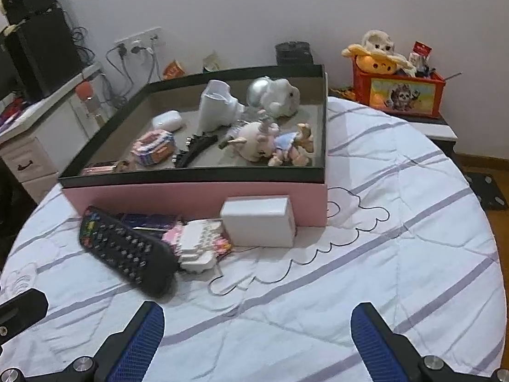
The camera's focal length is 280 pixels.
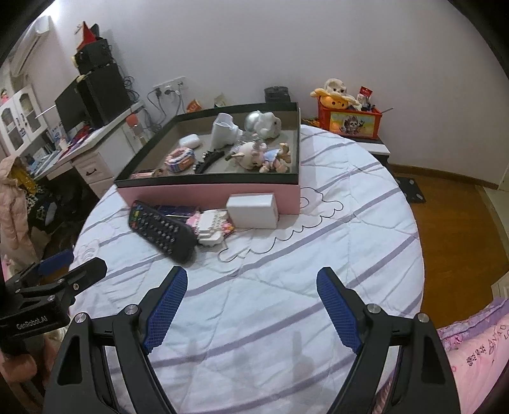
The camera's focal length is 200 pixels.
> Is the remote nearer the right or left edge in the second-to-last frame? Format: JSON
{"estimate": "left"}
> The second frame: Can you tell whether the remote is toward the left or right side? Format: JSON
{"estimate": "left"}
